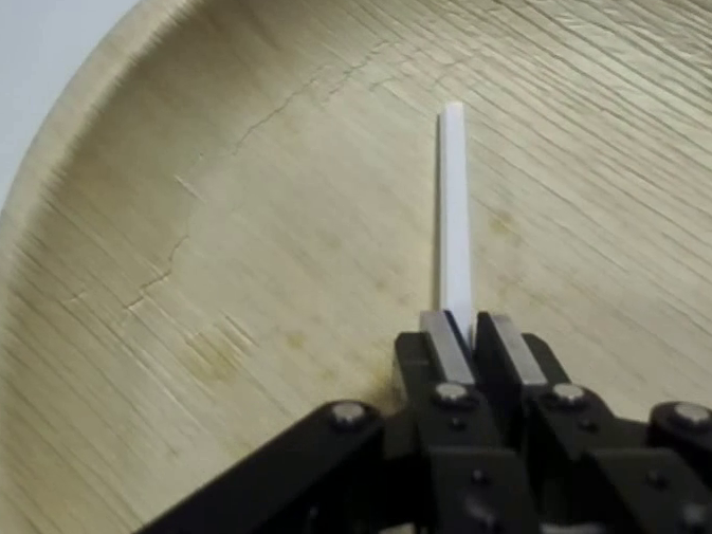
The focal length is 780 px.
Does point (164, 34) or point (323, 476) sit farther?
point (164, 34)

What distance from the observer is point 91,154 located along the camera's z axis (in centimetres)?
17.6

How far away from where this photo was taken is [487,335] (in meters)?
0.157

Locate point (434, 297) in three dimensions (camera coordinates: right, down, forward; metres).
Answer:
(0.019, 0.008, 0.190)

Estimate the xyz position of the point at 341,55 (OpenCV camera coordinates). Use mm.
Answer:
(-4, -51, 188)

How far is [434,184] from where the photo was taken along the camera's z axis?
0.628 feet

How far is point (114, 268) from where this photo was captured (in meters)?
0.186

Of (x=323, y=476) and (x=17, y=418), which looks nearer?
(x=323, y=476)

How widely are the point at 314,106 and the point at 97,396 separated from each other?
8.8 centimetres

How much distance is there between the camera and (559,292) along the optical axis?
188 millimetres

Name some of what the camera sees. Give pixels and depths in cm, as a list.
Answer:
- white spoon [454,200]: 18.8 cm
- pale wooden plate [251,241]: 19.2 cm

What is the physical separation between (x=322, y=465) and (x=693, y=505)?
0.048m

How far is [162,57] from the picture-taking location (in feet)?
0.572

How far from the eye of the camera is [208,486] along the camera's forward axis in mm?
103

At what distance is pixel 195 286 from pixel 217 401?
1.15 inches

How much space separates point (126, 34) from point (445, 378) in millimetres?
103

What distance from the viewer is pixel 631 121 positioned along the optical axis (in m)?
0.186
